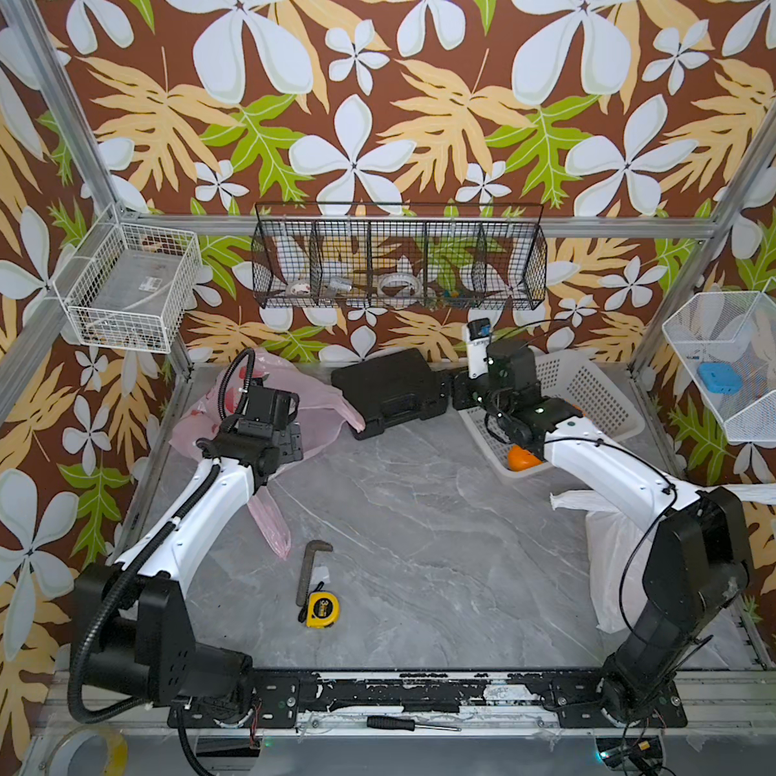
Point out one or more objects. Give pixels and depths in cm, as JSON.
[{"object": "large metal hex key", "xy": [312, 547], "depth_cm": 91.4}, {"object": "blue object in basket", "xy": [719, 377], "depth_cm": 84.2}, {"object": "white mesh basket", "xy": [765, 373], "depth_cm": 83.4}, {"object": "black base mounting rail", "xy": [577, 697], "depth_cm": 75.8}, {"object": "yellow tape measure", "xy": [323, 611], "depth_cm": 82.3}]
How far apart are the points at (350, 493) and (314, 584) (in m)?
0.20
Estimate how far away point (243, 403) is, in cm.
67.8
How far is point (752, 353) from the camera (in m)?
0.87
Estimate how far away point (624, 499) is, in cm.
53.3
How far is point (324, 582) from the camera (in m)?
0.88
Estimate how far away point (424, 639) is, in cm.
82.2
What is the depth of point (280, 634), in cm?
82.9
